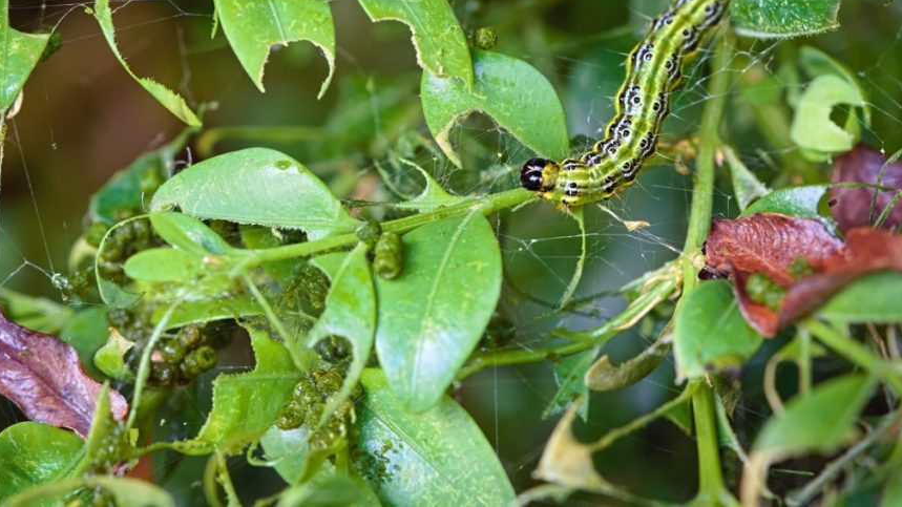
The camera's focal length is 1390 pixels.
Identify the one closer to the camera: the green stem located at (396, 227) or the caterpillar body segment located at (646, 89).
the green stem

